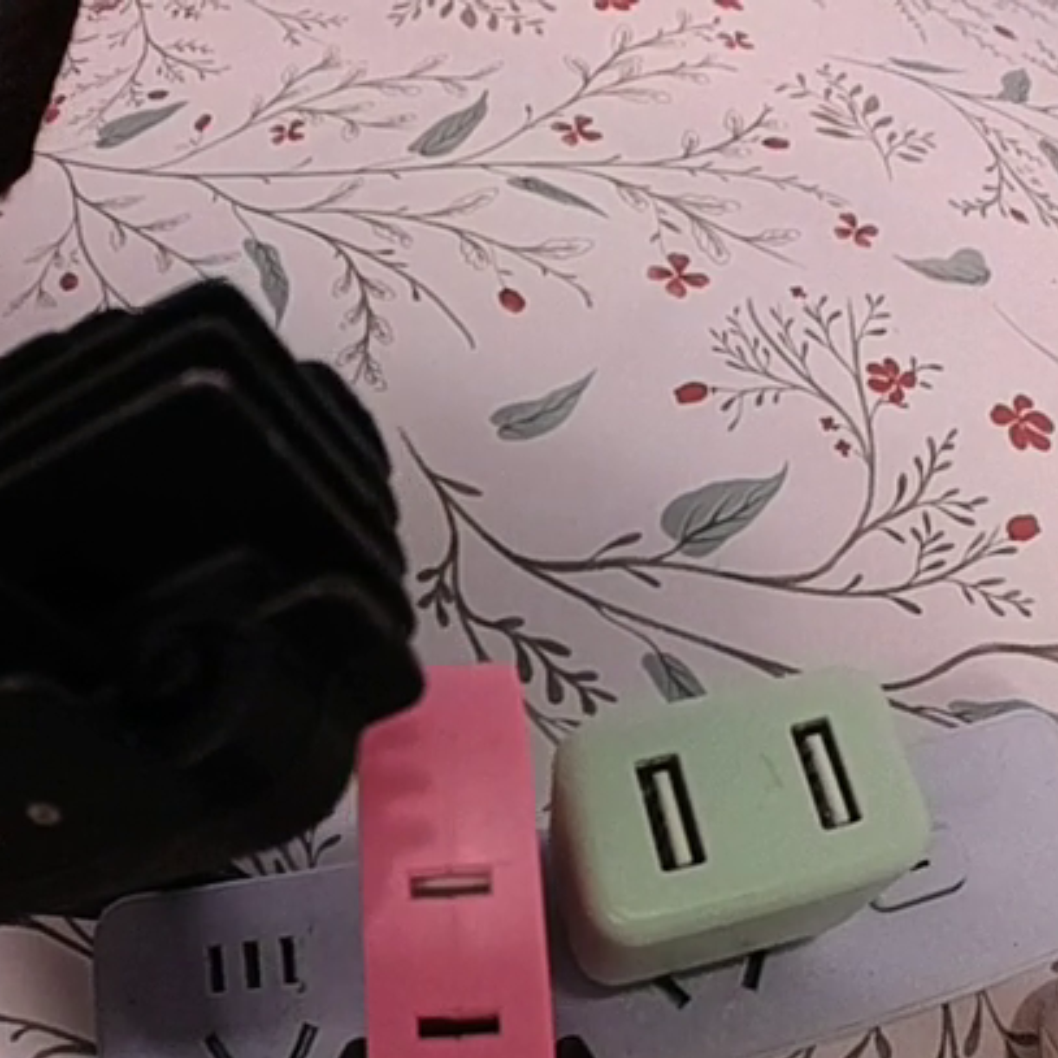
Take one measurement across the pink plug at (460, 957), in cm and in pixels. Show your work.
Actual size ≈ 1.6 cm
Endpoints: (363, 962), (548, 954)
Size in the image = √((548 - 363)² + (962 - 954)²) = 185 px
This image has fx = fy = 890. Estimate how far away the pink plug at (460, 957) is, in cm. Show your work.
Distance from the camera = focal length × actual size / size in the image = 890 × 1.6 / 185 = 7.7 cm
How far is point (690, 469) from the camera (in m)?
0.185
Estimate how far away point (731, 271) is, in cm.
20.3
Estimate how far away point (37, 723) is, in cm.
3.8
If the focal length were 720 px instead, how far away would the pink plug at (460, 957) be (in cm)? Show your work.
Distance from the camera = focal length × actual size / size in the image = 720 × 1.6 / 185 = 6.2 cm
